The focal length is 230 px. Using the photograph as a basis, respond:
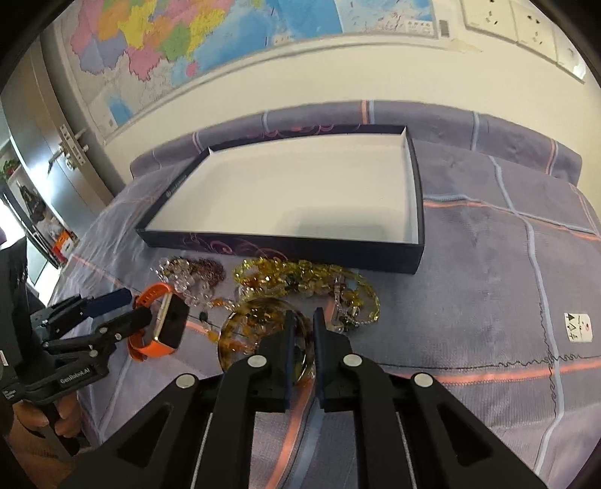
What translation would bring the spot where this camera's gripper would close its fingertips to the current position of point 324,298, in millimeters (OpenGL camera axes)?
(14, 11, -24)

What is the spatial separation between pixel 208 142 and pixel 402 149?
36.0 cm

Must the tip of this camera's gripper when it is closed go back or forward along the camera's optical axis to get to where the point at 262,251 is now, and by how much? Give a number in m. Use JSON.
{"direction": "forward", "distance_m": 0.045}

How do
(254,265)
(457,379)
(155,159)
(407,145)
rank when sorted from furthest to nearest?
(155,159) → (407,145) → (254,265) → (457,379)

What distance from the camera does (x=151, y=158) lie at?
18.20 inches

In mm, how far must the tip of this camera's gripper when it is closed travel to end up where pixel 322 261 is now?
50

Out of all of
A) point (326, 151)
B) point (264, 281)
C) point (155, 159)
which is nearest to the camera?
point (264, 281)

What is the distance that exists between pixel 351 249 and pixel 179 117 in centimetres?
48.5

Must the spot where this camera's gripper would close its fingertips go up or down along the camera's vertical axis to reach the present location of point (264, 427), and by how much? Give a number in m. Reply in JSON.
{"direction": "down", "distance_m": 0.061}

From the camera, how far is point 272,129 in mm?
341

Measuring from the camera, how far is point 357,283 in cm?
15.3

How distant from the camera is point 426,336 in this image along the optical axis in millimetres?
118

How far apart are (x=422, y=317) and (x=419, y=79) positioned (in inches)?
12.61

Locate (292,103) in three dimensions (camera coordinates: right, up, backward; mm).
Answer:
(-16, 257, -314)

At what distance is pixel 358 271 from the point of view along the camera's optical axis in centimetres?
15.8

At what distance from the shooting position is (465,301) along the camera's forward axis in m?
0.122

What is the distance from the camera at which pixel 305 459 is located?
9.1cm

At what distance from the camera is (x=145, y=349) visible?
0.138 m

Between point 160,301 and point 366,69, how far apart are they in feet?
1.275

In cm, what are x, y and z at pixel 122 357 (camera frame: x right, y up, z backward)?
(-17.2, -9.3, -15.6)

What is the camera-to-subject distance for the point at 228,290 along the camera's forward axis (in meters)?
0.175

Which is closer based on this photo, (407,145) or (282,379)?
(282,379)

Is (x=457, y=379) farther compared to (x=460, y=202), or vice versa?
(x=460, y=202)

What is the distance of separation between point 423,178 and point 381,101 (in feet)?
0.524

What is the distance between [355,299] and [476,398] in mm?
101

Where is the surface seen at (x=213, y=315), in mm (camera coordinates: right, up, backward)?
(-68, -42, -164)

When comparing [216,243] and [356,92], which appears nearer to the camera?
[216,243]
